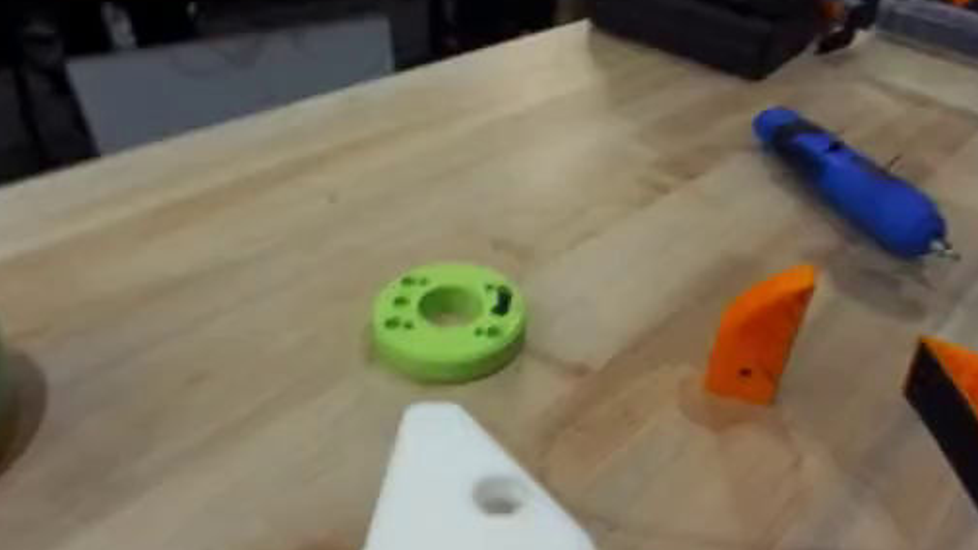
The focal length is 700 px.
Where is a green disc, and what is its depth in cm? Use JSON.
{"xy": [448, 310], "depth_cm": 43.1}
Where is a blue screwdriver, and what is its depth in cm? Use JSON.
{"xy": [874, 200], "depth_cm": 52.7}
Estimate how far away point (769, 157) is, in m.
0.635
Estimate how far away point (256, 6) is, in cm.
142.6
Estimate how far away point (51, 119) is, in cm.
209.4
